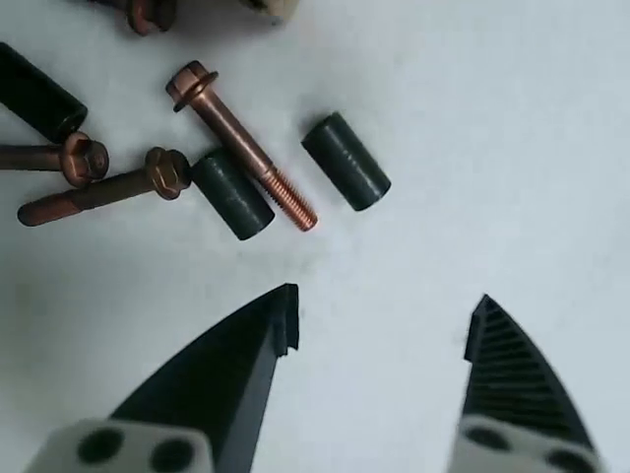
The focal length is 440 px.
> Estimate the real-world distance between the bolt @ (241, 143) and the spot at pixel (62, 167).
about 6.7 centimetres
> Measure how far the spot at pixel (188, 411) and the spot at pixel (283, 39) are from each other.
about 12.4 centimetres
> If I'm looking through this camera, how far away is the bolt @ (241, 143)?
about 15.7 centimetres
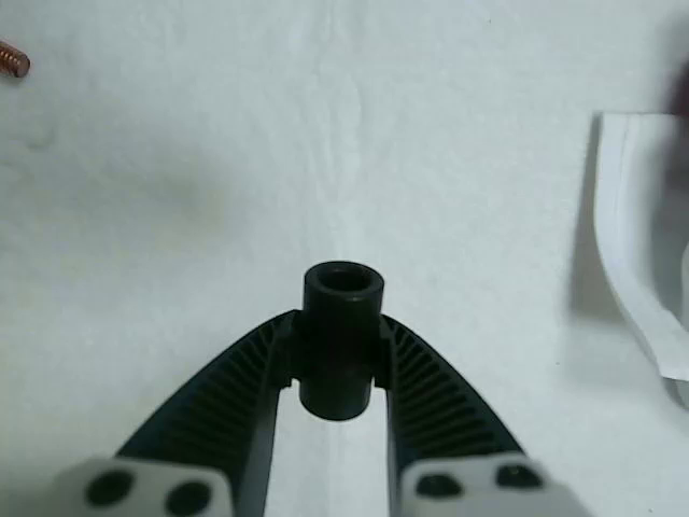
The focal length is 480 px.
> Estimate the real-world distance between the spot at pixel (394, 221) and the spot at pixel (258, 145).
about 6.3 centimetres
> Measure how far the spot at pixel (41, 241) and the spot at pixel (201, 138) are from each other.
about 7.5 centimetres
> If I'm looking through this camera, how far away is the spot at pixel (201, 138)?
about 19.0 centimetres
